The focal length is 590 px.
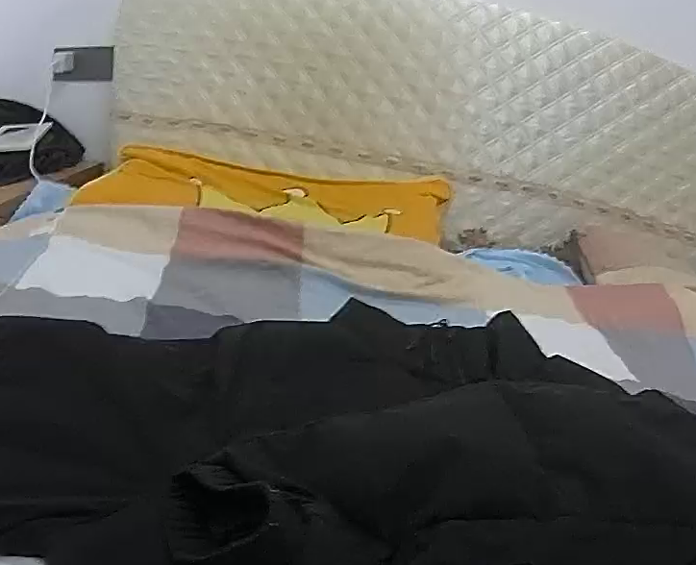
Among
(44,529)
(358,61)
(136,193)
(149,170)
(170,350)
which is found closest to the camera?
(44,529)

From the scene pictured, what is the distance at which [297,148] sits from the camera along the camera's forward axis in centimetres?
116.4

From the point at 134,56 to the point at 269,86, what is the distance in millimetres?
299

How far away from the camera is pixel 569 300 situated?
0.928 meters

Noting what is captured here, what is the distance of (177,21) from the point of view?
1.111m

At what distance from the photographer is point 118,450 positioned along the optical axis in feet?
1.154

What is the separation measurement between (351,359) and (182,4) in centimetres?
93.7

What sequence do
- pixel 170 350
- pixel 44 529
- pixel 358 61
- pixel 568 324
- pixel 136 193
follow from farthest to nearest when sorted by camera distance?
pixel 358 61 > pixel 136 193 > pixel 568 324 > pixel 170 350 > pixel 44 529

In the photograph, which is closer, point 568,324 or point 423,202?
point 568,324

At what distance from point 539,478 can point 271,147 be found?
0.981 meters

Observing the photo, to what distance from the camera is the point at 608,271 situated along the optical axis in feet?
3.333

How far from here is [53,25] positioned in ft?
4.006

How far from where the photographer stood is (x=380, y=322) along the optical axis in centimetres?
59.9

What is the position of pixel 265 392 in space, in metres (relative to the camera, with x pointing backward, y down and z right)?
(-0.459, 0.087, -0.065)

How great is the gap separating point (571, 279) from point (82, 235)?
82.9cm

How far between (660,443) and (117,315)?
1.778ft

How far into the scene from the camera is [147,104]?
45.51 inches

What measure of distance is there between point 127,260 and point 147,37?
24.61 inches

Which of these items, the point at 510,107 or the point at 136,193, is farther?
the point at 510,107

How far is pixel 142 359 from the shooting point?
431 millimetres

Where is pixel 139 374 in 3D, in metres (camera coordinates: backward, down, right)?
(-0.413, 0.066, -0.153)

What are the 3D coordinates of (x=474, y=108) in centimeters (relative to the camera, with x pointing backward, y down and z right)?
(-112.9, -35.2, 25.7)

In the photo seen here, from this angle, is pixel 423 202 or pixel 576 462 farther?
pixel 423 202
